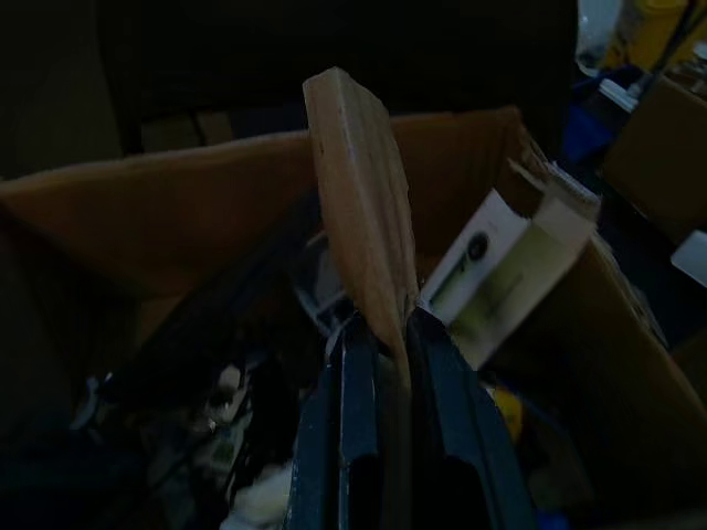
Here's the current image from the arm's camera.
Next, the distance between the point at (x=536, y=204) and the white carton at (x=486, y=265). Answer in cm. Answer in JSON.
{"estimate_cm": 5.5}
From this vantage point, how far off is the flat wooden stick at (x=360, y=204) in cm? Answer in JSON.
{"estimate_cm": 10.1}
How far is the flat wooden stick at (x=360, y=204) away from the point at (x=365, y=105) in cm? Answer in JSON.
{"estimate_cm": 3.7}
Which sits closer to the camera, the white carton at (x=486, y=265) or the point at (x=656, y=168), in this frame? Answer in JSON.
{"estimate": "white carton at (x=486, y=265)"}
